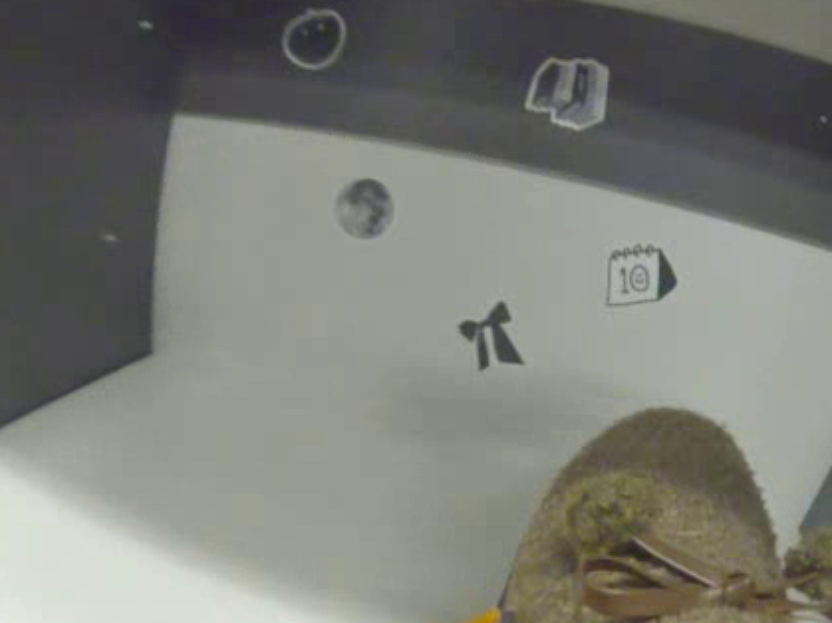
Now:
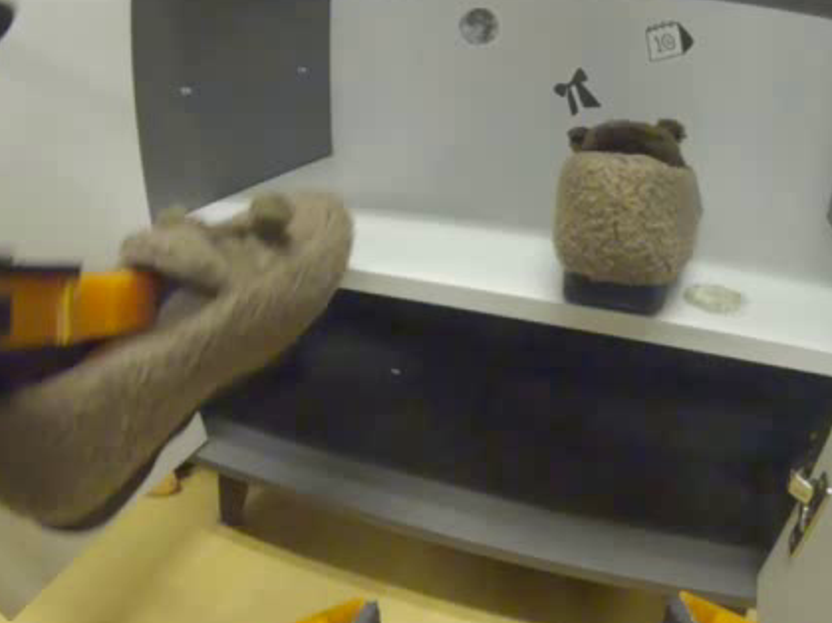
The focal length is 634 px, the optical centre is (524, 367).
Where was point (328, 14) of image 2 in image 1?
[163, 150]
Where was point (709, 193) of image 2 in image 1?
hidden
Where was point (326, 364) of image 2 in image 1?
out of view
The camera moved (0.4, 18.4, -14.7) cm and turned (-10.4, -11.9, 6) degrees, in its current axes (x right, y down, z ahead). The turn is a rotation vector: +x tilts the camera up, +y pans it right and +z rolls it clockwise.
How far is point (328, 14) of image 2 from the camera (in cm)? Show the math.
Same point in image 1: (163, 150)
Lens distortion: too large to triangulate
Depth ≈ 52.4 cm
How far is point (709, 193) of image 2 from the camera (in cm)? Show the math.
Same point in image 1: hidden, so can't triangulate
Depth ≈ 52.9 cm
